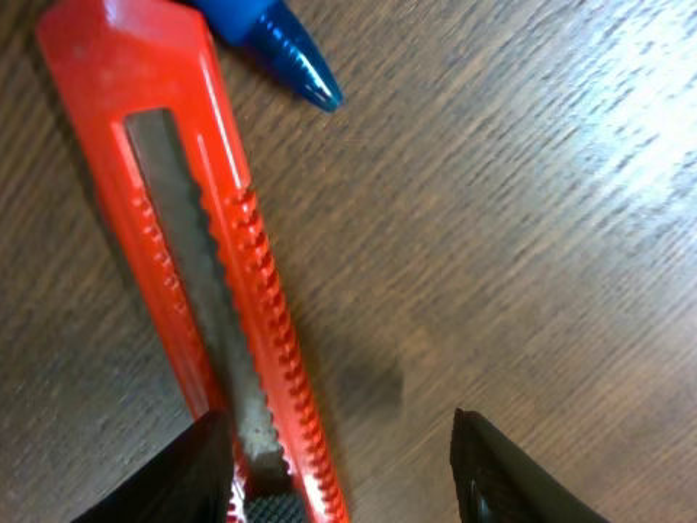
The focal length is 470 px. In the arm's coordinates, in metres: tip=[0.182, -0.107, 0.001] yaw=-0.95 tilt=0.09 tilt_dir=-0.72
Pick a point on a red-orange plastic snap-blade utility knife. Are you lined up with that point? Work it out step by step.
Red-orange plastic snap-blade utility knife: at (127, 48)
Where the gripper would land: (339, 392)
Offset right in the picture ≈ -0.031 m
Offset up in the picture ≈ 0.070 m
Picture right, in the arm's axes = (cos(yaw), sin(yaw)) = (cos(-0.95), sin(-0.95)) = (0.582, -0.813)
Picture up, in the arm's axes = (-sin(yaw), cos(yaw)) = (0.813, 0.582)
Move = offset right × picture right + offset up × picture up = -0.031 × (0.582, -0.813) + 0.070 × (0.813, 0.582) = (0.039, 0.066) m
Goal = tip + move = (0.182, -0.107) + (0.039, 0.066) = (0.221, -0.041) m
Distance to move = √(0.039² + 0.066²) = 0.077 m
Lined up (within 0.02 m)? 0.077 ≥ 0.02, so no
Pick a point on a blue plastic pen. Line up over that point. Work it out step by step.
Blue plastic pen: at (256, 23)
Where the gripper would land: (339, 392)
Offset right in the picture ≈ -0.013 m
Offset up in the picture ≈ 0.073 m
Picture right, in the arm's axes = (cos(yaw), sin(yaw)) = (cos(-0.95), sin(-0.95)) = (0.582, -0.813)
Picture up, in the arm's axes = (-sin(yaw), cos(yaw)) = (0.813, 0.582)
Move = offset right × picture right + offset up × picture up = -0.013 × (0.582, -0.813) + 0.073 × (0.813, 0.582) = (0.052, 0.053) m
Goal = tip + move = (0.182, -0.107) + (0.052, 0.053) = (0.234, -0.054) m
Distance to move = √(0.052² + 0.053²) = 0.074 m
Lined up before moving (within 0.02 m)? 0.074 ≥ 0.02, so no
